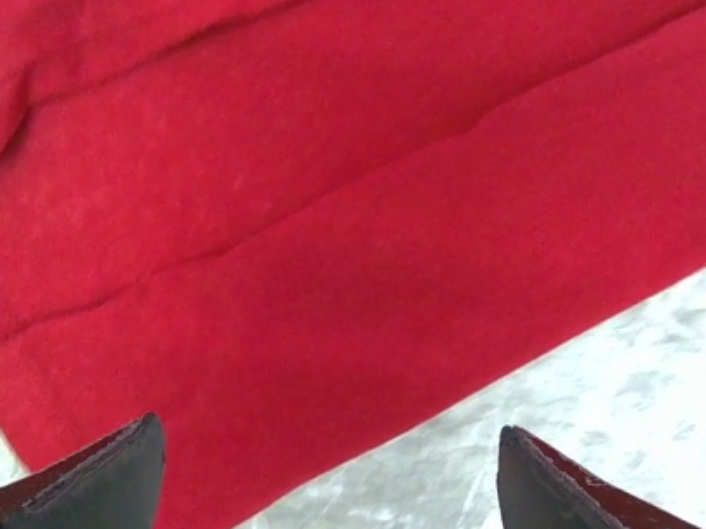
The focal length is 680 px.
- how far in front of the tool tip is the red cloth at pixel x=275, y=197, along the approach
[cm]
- about 14.1 centimeters
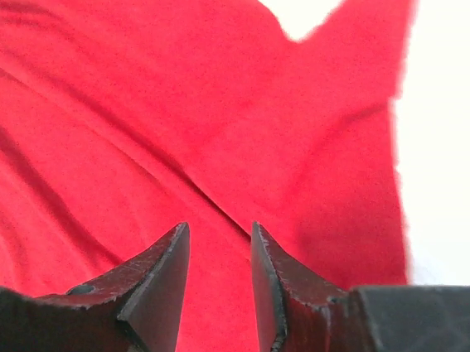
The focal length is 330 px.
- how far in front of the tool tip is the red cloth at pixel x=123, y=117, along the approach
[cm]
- about 10.4 centimeters
